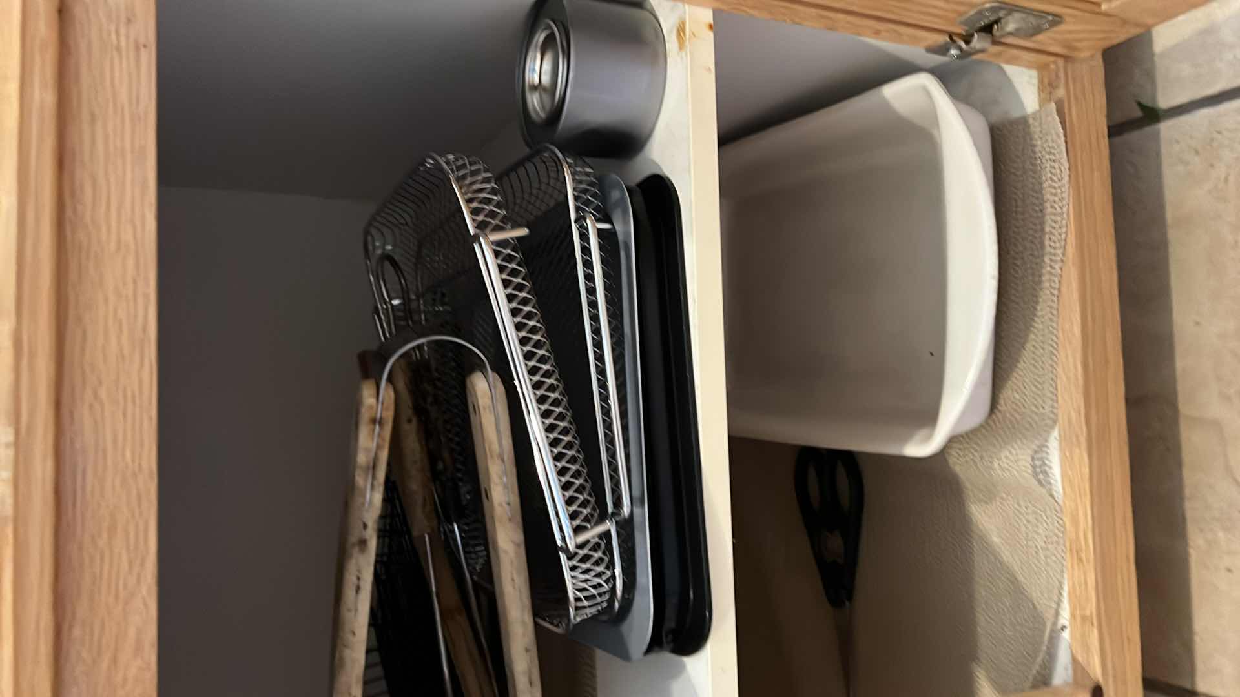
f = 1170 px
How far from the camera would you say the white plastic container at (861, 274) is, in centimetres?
69.5 centimetres.
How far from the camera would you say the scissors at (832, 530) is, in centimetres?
74.6 centimetres.
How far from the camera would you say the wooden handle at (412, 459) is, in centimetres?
58.8 centimetres.
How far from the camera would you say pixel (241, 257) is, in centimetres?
82.7 centimetres.
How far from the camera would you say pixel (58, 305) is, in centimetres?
41.1 centimetres.
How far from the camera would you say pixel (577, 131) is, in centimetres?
55.2 centimetres.
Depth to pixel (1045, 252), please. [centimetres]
60.2 centimetres.
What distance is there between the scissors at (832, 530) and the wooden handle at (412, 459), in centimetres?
29.4 centimetres.
